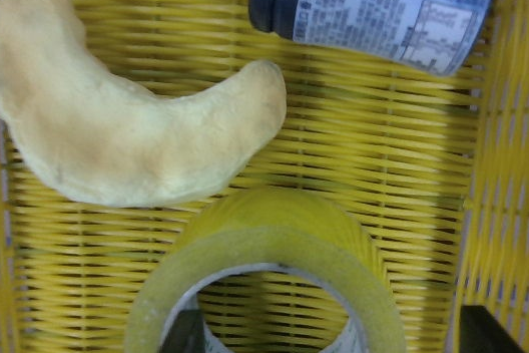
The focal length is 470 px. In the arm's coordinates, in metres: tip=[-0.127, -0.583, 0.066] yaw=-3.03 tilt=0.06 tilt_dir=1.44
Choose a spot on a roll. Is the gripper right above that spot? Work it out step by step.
Roll: at (289, 231)
Spot straight below the gripper: (327, 304)
Gap right in the picture ≈ -0.014 m
Gap up in the picture ≈ 0.028 m
Picture right, in the arm's axes = (cos(yaw), sin(yaw)) = (cos(-3.03), sin(-3.03)) = (-0.994, -0.111)
Picture up, in the arm's axes = (-sin(yaw), cos(yaw)) = (0.111, -0.994)
Move = gap right × picture right + gap up × picture up = -0.014 × (-0.994, -0.111) + 0.028 × (0.111, -0.994) = (0.017, -0.026) m
Target = tip + move = (-0.127, -0.583) + (0.017, -0.026) = (-0.110, -0.609) m
Distance to move = √(0.017² + (-0.026)²) = 0.031 m
Lined up (within 0.02 m)? 0.031 ≥ 0.02, so no
